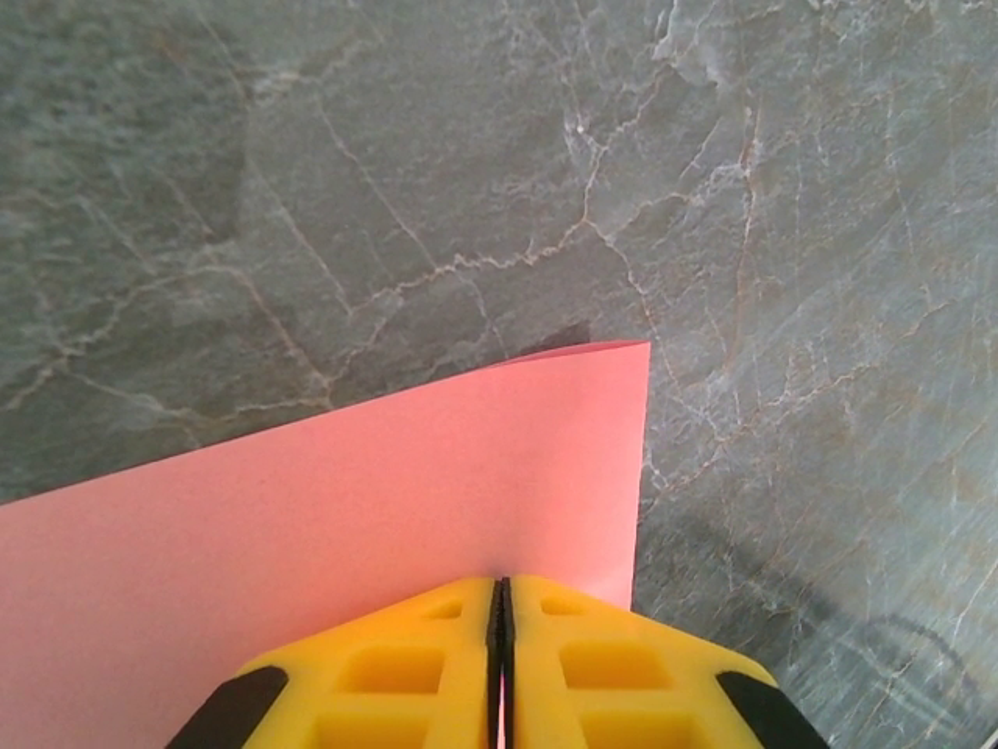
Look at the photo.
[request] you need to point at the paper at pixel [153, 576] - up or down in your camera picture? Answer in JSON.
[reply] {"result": "up"}
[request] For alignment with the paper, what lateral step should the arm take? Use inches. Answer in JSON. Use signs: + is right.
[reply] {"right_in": -1.4}
